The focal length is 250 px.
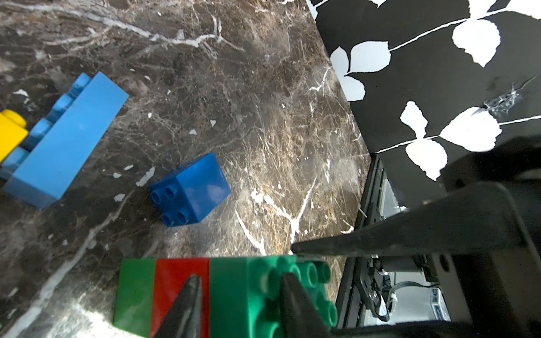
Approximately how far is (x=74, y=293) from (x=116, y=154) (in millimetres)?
74

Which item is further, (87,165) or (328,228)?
(328,228)

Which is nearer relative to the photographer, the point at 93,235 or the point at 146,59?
the point at 93,235

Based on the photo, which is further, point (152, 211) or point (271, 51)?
point (271, 51)

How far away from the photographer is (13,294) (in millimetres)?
104

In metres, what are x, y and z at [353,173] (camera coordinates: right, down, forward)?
(0.159, 0.006, 0.533)

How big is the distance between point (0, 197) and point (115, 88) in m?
0.072

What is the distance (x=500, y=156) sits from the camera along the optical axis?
4.53 inches

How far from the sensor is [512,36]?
1.772ft

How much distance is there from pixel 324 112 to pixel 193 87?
1.044ft

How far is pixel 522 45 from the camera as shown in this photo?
54.0 centimetres

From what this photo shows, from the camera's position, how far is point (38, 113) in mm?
120

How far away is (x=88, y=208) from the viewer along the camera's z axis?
13.4 centimetres

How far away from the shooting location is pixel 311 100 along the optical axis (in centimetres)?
44.4

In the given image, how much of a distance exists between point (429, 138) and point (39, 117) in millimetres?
754

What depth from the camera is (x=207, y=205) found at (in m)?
0.166

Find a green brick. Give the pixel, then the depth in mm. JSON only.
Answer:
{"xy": [135, 297], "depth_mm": 129}

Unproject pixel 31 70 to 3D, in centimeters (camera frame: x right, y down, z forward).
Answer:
(-13.4, -5.1, 12.0)

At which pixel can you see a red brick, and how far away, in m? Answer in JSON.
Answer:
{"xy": [178, 270], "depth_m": 0.114}
